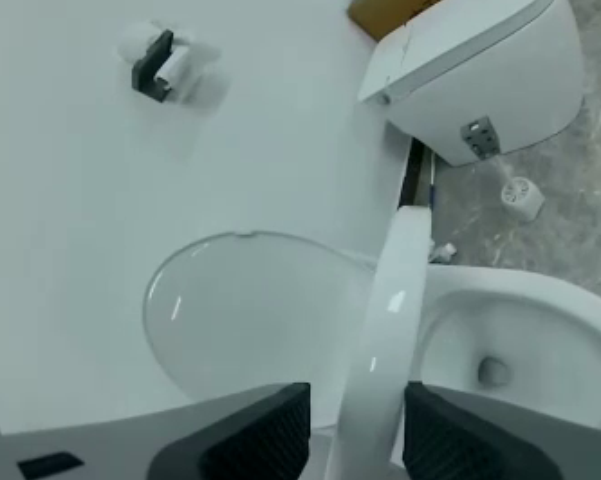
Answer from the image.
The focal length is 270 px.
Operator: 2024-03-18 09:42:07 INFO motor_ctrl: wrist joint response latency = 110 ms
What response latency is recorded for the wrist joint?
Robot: 110 ms
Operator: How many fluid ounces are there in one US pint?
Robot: 16 fluid ounces
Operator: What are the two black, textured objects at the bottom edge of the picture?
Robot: The gripper's fingers
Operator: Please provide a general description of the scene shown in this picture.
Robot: A gripper with dark, textured fingers is positioned at a white bathroom fixture with an open bowl, beside a white wall and another white fixture on a grey floor.
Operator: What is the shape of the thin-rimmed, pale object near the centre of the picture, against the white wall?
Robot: It has a rounded, roughly oval shape.
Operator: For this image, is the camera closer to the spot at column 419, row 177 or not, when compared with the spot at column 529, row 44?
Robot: no
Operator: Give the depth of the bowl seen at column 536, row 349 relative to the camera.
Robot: 36.5 cm
